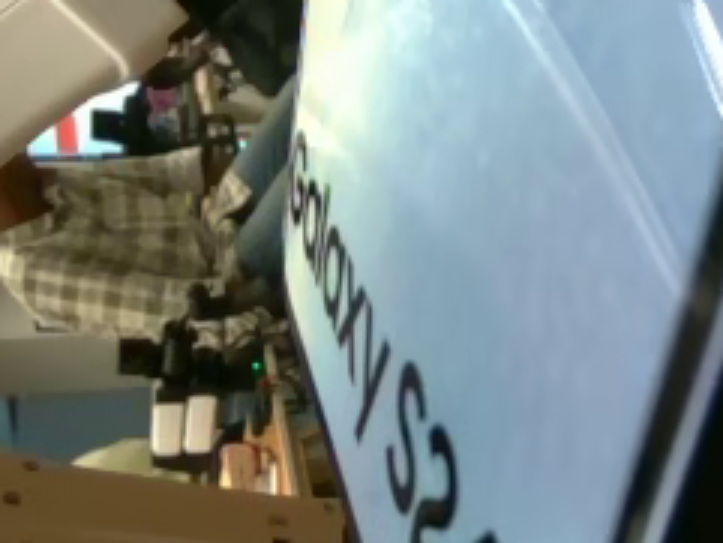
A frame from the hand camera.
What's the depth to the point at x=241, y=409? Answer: 1.95 metres.
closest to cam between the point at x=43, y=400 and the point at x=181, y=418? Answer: The point at x=181, y=418.
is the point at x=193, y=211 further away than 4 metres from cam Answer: Nope.
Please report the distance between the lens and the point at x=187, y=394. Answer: 1.83 metres.
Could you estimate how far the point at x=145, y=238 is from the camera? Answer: 2.05 metres.
